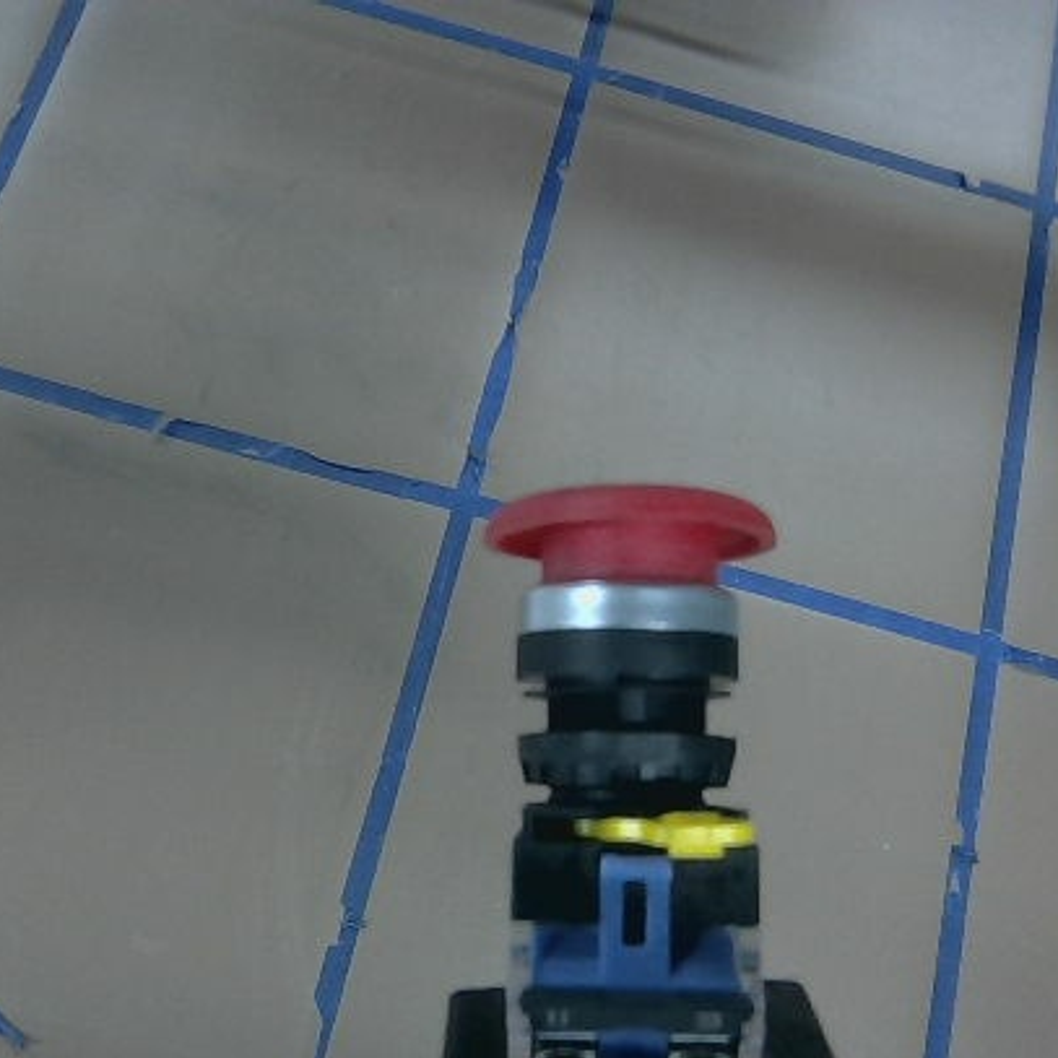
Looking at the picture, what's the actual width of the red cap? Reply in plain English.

About 0.012 m.

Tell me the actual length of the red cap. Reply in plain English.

Approximately 0.037 m.

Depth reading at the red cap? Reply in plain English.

Around 0.154 m.

